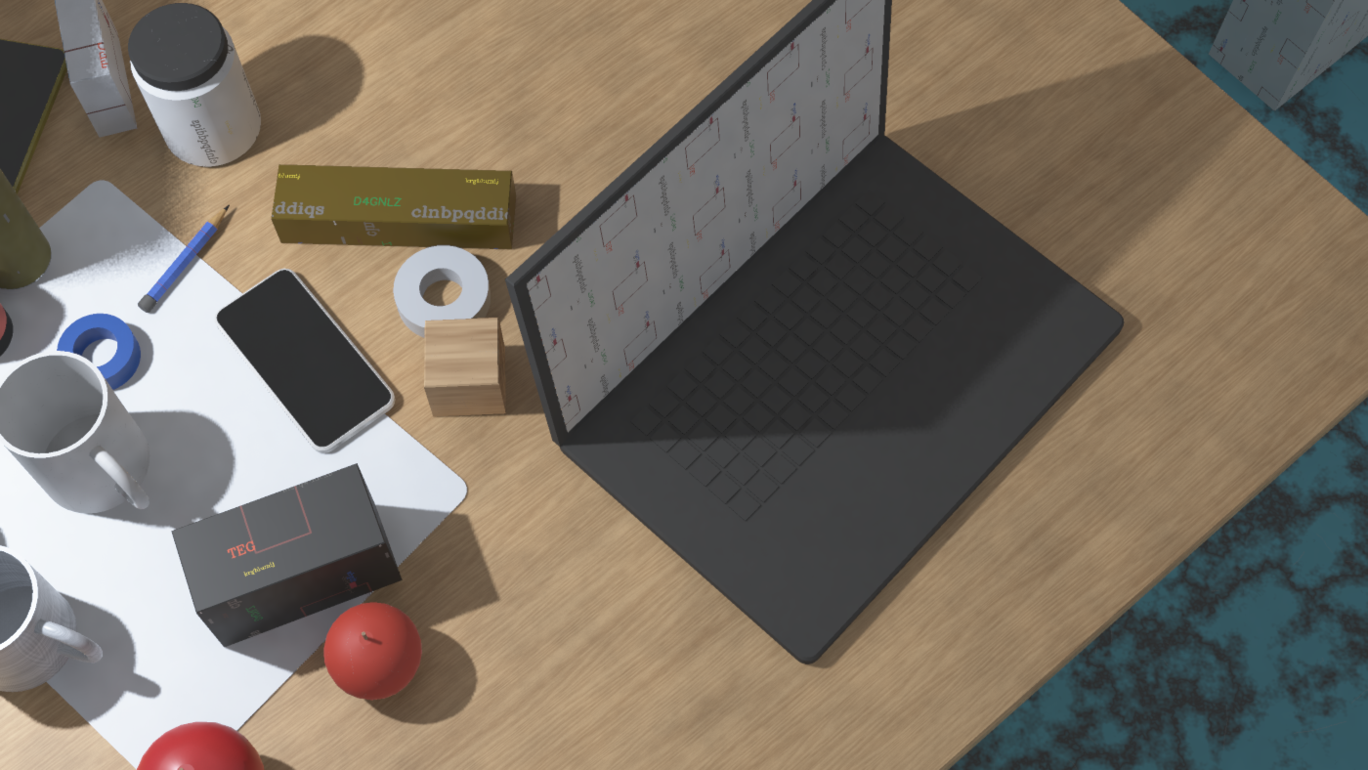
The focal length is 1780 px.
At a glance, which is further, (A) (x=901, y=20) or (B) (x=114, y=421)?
(A) (x=901, y=20)

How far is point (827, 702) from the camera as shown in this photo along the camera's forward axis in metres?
1.206

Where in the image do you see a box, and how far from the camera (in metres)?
[285, 556], 1.164 metres

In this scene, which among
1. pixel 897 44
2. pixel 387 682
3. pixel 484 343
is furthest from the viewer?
pixel 897 44

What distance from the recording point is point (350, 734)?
1.196m

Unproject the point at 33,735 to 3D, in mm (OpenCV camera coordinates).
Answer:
(-436, 235, 1195)

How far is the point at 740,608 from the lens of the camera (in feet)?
4.028

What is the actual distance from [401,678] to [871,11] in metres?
0.552

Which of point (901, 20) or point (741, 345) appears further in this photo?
point (901, 20)

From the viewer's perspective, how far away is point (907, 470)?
126.4 cm

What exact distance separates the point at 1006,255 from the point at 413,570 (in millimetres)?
495

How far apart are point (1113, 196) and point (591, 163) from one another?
0.403 meters

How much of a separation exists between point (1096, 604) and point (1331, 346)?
0.277 metres

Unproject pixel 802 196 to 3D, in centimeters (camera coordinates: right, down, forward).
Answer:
(8.9, -14.0, 133.2)

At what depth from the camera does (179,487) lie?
1.268 metres

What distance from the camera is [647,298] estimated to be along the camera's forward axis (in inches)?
48.53

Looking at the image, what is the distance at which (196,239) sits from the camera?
4.398ft

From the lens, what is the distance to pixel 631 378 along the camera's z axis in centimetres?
129.3
